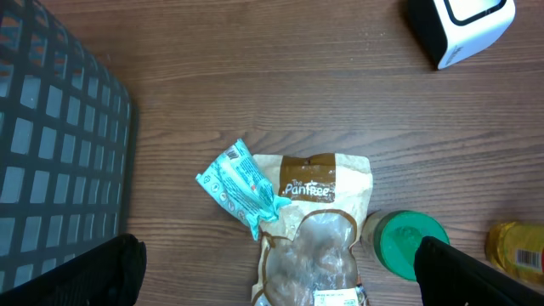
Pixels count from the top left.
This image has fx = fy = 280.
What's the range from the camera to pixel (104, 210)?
31.0 cm

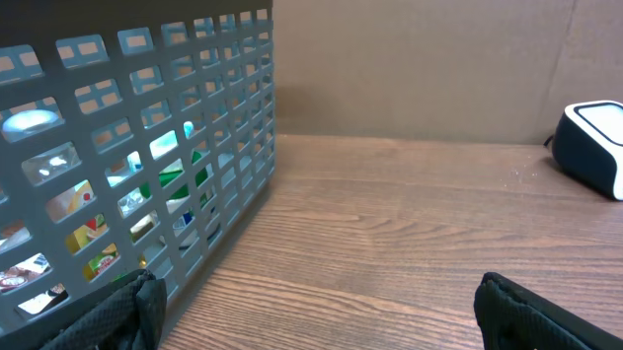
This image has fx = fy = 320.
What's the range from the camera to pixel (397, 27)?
52.8 cm

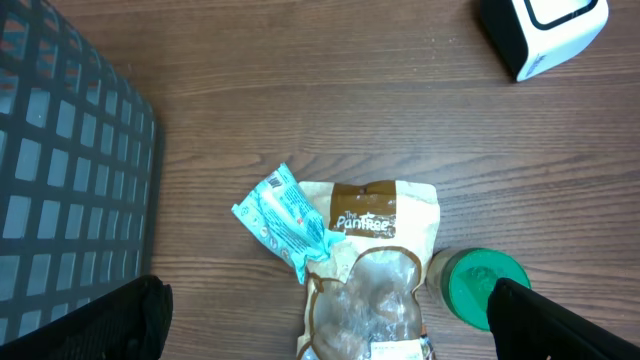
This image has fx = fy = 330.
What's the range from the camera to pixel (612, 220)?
33.9 cm

